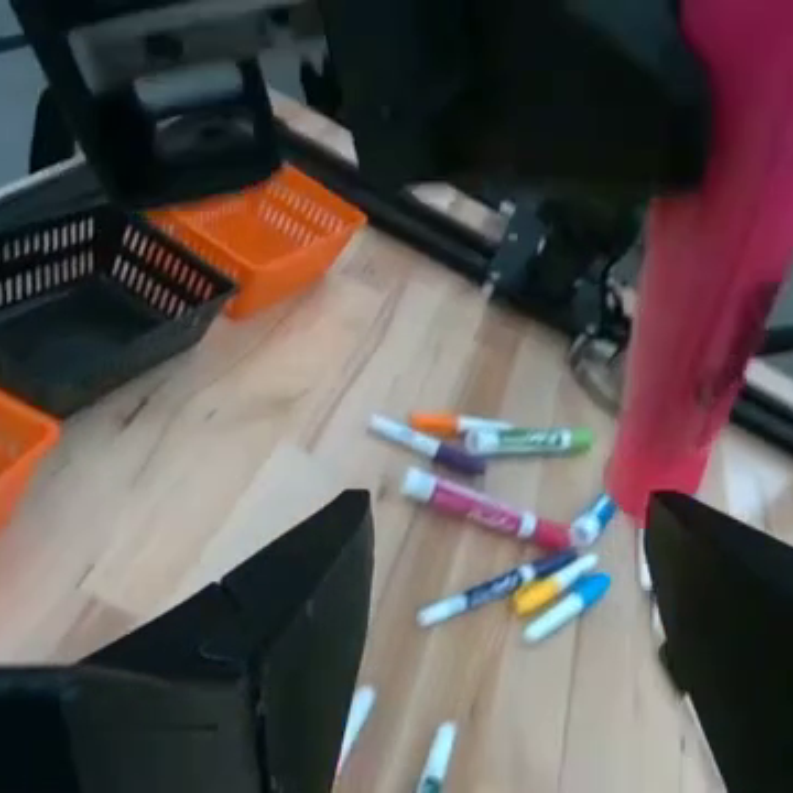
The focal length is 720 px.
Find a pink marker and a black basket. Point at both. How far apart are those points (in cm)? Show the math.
Pink marker: pixel (426, 487), depth ≈ 46.9 cm
Black basket: pixel (73, 300), depth ≈ 46.3 cm
Gap across the image ≈ 26.1 cm
Depth gap = 46.9 − 46.3 = 0.6 cm
Distance = √(gap across the image² + depth gap²) = √(26.1² + 0.6²) = 26.1 cm
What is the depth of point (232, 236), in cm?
59.1
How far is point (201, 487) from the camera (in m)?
0.40
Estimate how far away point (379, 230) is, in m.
0.71
